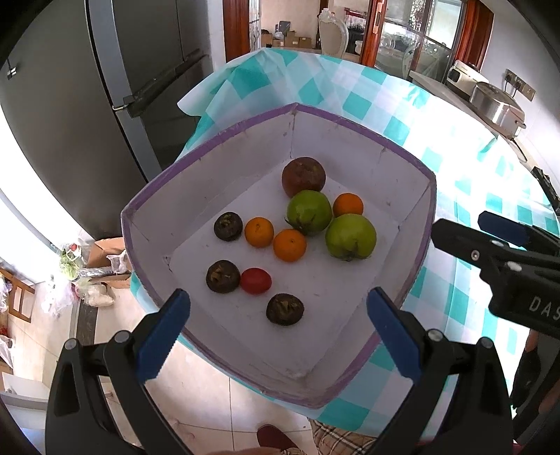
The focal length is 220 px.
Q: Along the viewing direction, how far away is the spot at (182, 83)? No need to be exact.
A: approximately 57 cm
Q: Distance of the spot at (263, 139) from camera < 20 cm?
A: nope
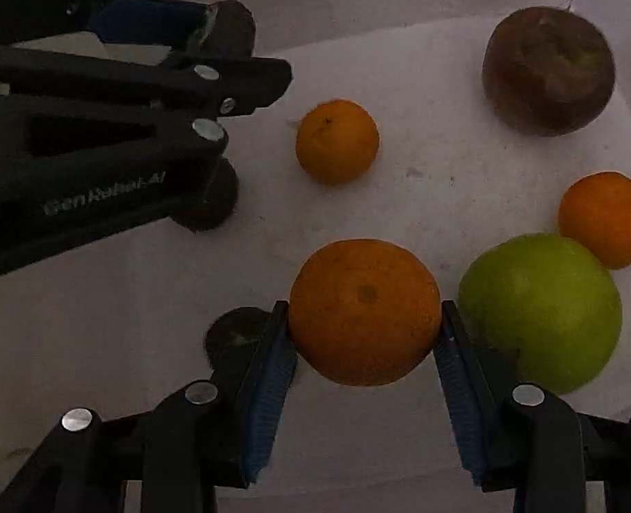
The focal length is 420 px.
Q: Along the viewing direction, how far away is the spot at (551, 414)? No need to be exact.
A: approximately 7 cm
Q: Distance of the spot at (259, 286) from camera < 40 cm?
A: yep
